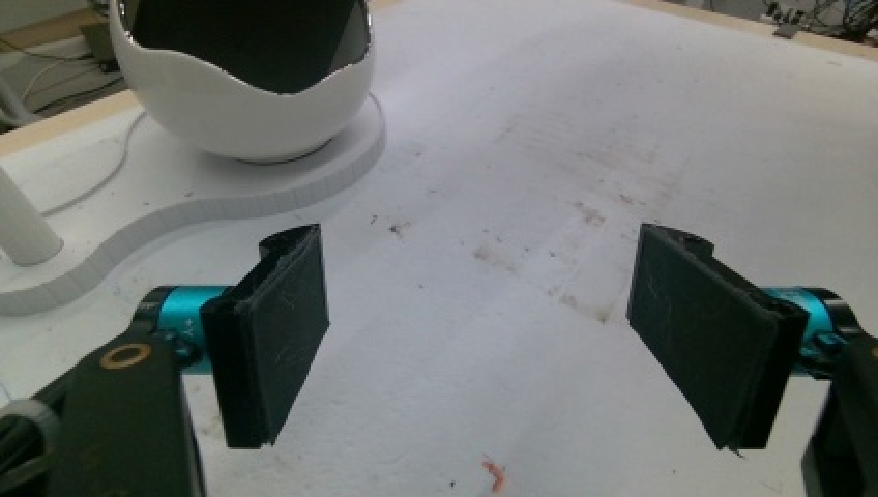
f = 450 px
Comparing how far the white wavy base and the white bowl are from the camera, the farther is the white wavy base.
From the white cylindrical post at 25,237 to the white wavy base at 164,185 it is 7 cm.
